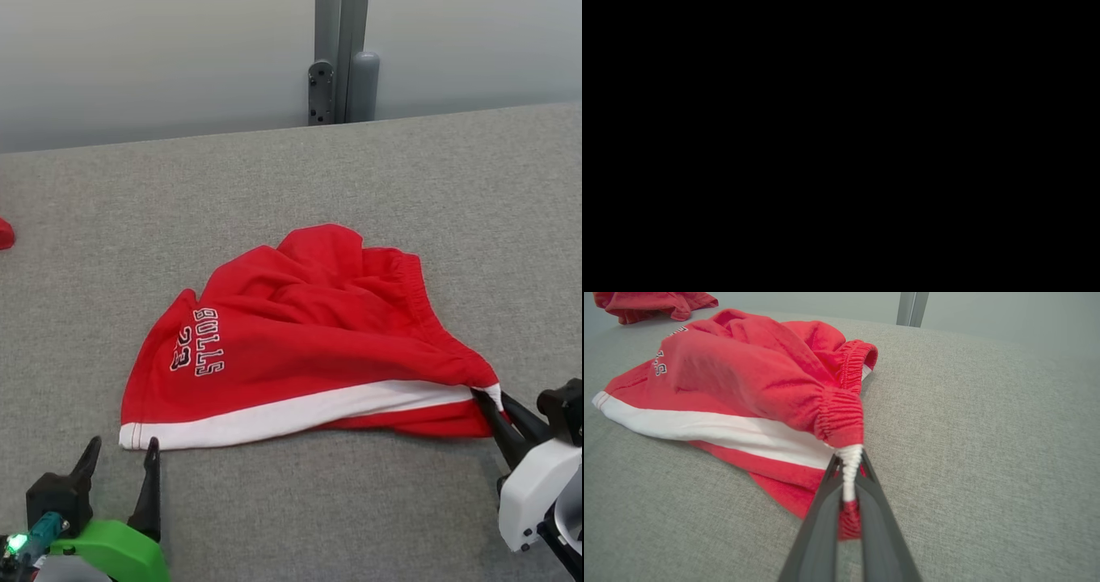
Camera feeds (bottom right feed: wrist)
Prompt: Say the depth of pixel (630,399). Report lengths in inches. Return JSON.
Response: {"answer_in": 7.8}

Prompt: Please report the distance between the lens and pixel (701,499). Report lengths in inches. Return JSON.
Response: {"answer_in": 5.6}

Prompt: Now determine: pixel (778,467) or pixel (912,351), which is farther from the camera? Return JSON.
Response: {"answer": "pixel (912,351)"}

